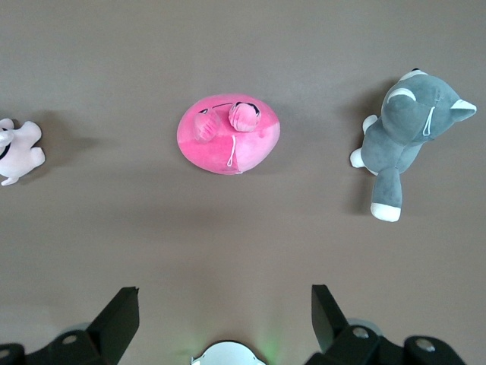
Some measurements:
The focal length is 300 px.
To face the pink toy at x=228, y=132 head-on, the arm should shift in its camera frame up.
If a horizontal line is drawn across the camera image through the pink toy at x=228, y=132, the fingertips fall below it.
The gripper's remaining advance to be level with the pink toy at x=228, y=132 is 32.5 cm.
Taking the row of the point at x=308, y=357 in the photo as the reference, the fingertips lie above it.
